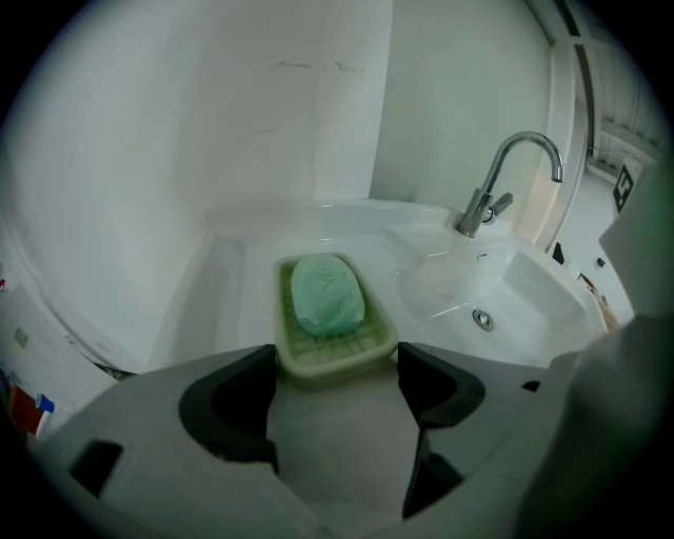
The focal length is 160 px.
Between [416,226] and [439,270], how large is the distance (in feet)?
0.30

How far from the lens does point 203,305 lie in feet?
0.32

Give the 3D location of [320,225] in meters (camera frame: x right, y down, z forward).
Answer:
(-0.024, -0.059, 0.214)

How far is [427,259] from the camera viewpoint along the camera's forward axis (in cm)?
23.7

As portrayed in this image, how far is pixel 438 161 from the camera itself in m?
0.39

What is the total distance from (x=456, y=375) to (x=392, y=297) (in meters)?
0.12

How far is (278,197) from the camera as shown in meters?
0.21

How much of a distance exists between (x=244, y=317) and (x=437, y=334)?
0.944 ft

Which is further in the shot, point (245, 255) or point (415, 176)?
point (415, 176)

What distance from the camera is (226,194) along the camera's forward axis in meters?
0.18

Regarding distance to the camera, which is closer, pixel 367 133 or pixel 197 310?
pixel 197 310

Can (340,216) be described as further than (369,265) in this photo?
Yes

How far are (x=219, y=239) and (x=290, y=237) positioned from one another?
8.9 centimetres

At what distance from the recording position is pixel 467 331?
0.26 meters

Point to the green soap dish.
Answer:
[316, 345]

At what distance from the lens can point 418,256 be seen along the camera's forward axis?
234mm

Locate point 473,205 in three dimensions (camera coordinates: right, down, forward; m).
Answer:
(0.299, -0.139, 0.275)

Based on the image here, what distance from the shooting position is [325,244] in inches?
8.19
